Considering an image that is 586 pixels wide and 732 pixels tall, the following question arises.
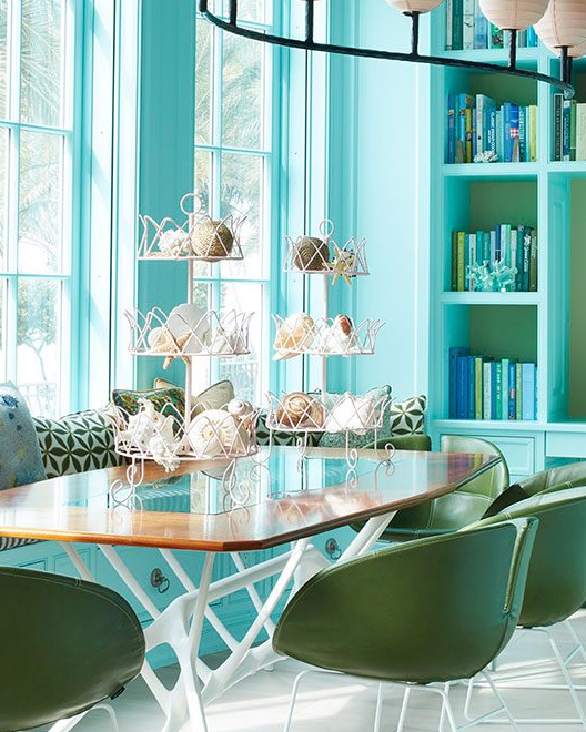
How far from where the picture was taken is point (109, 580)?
5036 millimetres

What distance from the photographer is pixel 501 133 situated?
6410mm

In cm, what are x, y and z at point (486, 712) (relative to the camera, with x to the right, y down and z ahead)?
(62, 111, 457)

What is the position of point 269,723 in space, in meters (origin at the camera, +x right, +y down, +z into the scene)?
(-0.07, 1.11, 4.43)

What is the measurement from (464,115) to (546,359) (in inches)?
46.3

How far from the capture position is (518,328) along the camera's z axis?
6775mm

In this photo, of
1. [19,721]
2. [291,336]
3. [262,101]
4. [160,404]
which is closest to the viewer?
[19,721]

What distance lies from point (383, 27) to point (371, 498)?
3422 mm

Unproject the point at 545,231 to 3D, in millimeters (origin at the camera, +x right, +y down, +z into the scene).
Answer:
(1125, -601, 6302)

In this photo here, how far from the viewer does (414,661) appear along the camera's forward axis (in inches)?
127

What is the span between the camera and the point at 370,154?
6530 mm

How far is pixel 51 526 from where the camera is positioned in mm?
3083

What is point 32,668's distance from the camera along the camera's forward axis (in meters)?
2.82

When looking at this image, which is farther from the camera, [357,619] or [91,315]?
[91,315]

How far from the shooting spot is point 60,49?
5.60 meters

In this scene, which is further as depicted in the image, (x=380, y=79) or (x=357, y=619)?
(x=380, y=79)

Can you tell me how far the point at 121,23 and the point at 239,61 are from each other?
2.30 feet

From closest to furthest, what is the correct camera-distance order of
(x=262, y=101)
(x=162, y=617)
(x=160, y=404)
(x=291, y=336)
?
(x=162, y=617) < (x=291, y=336) < (x=160, y=404) < (x=262, y=101)

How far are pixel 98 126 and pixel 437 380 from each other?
1918mm

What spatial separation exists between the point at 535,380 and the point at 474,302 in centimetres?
45

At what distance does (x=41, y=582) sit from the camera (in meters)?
2.80

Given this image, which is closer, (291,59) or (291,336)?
(291,336)

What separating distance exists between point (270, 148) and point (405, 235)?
28.9 inches
